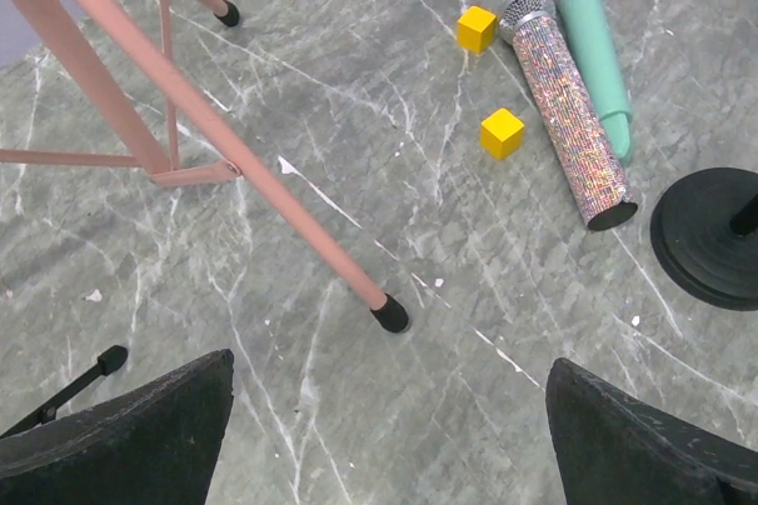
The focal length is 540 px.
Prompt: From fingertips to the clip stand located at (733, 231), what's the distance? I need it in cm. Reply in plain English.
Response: The clip stand located at (733, 231) is 34.5 cm away.

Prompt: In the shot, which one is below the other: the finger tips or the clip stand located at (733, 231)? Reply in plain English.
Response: The finger tips appear below the clip stand located at (733, 231) in the shot.

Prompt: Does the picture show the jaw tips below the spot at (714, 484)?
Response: No.

